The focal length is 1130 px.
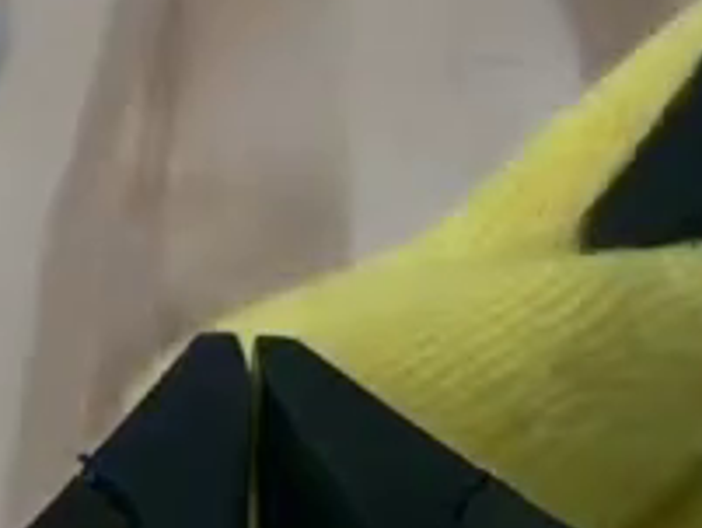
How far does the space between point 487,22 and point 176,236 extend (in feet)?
0.260

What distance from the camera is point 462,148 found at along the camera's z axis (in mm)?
213

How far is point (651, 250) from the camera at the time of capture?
130 millimetres

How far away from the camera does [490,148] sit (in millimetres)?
212

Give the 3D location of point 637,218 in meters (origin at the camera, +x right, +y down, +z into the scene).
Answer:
(0.031, -0.005, 0.133)

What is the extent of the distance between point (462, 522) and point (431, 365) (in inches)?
1.95

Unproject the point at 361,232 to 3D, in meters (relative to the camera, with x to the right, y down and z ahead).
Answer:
(0.001, -0.006, 0.204)

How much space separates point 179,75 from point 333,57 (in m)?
0.033

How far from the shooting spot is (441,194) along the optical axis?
20.6cm

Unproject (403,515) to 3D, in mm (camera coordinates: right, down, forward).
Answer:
(3, 15, 72)

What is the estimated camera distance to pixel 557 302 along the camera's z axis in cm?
12.5

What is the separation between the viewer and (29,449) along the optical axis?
18.1 centimetres

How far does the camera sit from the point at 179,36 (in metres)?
0.252

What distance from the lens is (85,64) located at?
250 mm

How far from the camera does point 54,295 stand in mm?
204

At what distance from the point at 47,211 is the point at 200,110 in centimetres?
3.9
